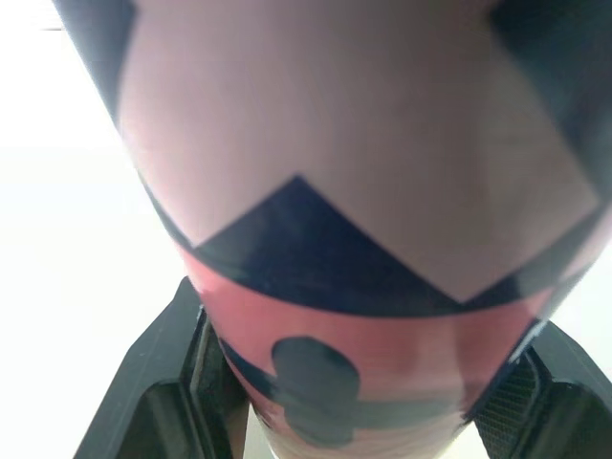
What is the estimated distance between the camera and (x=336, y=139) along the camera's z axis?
3.7 cm

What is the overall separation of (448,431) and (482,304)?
32mm

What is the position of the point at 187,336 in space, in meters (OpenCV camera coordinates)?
(-0.020, 0.018, 0.064)

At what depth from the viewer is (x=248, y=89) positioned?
0.04m

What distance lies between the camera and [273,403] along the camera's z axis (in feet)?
0.20

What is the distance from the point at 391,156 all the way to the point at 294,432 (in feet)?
0.18

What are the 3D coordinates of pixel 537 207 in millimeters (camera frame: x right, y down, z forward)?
(26, -2, 42)

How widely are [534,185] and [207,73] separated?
0.118ft

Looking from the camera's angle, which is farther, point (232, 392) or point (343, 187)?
point (232, 392)

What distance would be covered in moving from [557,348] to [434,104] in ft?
0.18

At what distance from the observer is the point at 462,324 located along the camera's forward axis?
53mm

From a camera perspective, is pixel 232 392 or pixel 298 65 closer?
pixel 298 65

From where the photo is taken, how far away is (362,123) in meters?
0.04

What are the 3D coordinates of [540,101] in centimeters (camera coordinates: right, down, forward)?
(2.2, -1.2, 3.5)

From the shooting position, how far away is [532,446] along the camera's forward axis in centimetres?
6.2

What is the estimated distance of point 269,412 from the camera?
67mm

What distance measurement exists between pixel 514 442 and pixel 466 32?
6.6cm

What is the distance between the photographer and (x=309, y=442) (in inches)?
2.66

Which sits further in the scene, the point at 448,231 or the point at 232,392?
the point at 232,392

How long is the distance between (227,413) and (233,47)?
57 mm

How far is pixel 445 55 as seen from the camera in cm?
3.3
